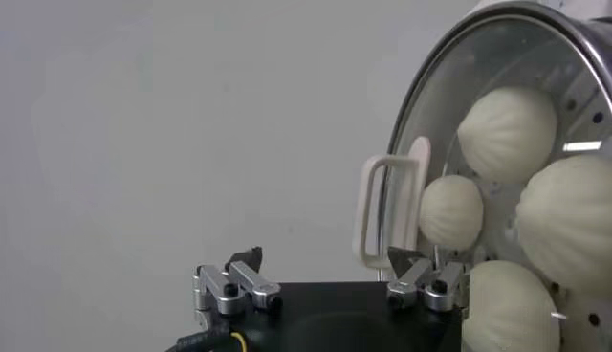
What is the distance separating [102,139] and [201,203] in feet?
0.64

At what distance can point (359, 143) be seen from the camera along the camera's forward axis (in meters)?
0.55

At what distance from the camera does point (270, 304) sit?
0.511 feet

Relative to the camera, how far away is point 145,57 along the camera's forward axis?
520 mm

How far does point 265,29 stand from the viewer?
1.738 feet

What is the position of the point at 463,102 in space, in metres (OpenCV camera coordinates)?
(0.162, -0.080, 0.328)

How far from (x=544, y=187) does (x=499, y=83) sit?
14.3cm

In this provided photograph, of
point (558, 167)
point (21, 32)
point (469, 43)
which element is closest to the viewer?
point (558, 167)

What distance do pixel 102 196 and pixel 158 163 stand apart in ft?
0.35

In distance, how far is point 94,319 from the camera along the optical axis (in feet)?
1.71

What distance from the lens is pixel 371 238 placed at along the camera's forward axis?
1.801 ft

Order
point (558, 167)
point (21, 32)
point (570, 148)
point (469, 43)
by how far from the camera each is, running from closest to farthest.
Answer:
point (558, 167) < point (570, 148) < point (469, 43) < point (21, 32)

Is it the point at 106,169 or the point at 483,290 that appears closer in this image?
the point at 483,290

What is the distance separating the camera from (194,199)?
1.737 ft

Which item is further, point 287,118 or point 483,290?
point 287,118

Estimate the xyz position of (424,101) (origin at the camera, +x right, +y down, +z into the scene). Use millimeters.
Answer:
(123, -82, 334)

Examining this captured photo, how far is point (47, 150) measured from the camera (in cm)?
51.2

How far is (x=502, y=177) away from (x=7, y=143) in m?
0.70

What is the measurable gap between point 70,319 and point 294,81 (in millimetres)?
546

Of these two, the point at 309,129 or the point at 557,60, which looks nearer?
the point at 557,60

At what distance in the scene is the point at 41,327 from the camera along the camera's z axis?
1.690ft

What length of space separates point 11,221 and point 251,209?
387 millimetres

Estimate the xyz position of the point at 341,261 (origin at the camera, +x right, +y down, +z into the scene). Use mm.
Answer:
(58, 144, 550)
